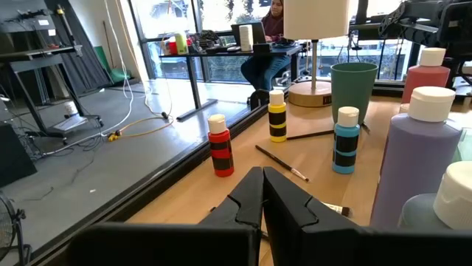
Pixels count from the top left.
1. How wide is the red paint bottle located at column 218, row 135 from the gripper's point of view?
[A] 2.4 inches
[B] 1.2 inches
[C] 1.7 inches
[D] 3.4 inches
B
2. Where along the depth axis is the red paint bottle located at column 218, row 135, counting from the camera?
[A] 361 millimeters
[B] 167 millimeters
A
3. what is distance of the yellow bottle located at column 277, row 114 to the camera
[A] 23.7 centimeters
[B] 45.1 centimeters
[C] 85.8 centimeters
B
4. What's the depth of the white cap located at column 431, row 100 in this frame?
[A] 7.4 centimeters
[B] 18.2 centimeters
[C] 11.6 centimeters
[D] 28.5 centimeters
B
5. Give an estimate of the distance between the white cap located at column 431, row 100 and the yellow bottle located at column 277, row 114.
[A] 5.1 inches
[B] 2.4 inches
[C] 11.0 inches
C
